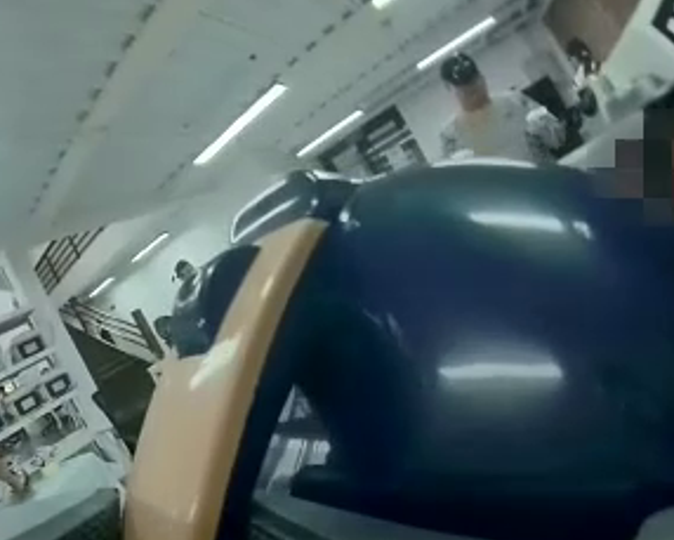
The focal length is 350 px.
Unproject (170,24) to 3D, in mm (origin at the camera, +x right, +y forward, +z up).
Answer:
(-851, 1860, 1558)

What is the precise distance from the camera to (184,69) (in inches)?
99.99

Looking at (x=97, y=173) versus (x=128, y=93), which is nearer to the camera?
(x=128, y=93)

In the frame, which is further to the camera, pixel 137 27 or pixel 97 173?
pixel 97 173

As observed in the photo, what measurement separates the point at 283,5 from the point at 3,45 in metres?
2.10

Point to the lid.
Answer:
[526,345]

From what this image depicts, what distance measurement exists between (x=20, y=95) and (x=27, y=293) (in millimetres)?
1987

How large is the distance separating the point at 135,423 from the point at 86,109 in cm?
235.5

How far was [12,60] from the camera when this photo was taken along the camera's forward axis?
4.133ft

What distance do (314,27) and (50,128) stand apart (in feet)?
8.28

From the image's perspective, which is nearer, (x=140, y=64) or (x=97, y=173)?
(x=140, y=64)

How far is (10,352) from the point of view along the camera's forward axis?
1.97 m

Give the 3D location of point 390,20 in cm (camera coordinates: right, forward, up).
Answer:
(79.8, 395.3, 276.5)

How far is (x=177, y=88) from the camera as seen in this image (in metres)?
2.72

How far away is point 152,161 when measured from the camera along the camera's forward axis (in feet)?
11.79

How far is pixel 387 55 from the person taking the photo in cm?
500.9

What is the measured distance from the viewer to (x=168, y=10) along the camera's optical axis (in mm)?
1784

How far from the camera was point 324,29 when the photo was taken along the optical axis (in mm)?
3357
